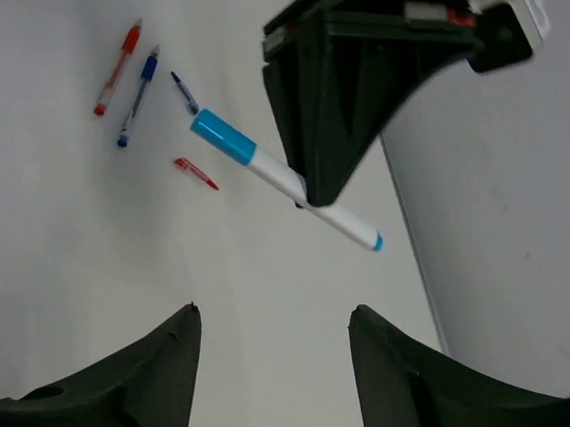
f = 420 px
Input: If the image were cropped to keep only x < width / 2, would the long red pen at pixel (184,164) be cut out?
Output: no
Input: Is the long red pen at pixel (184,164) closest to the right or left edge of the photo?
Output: left
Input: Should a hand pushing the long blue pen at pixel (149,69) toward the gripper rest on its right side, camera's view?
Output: no
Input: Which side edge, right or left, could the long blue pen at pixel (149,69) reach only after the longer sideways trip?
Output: right
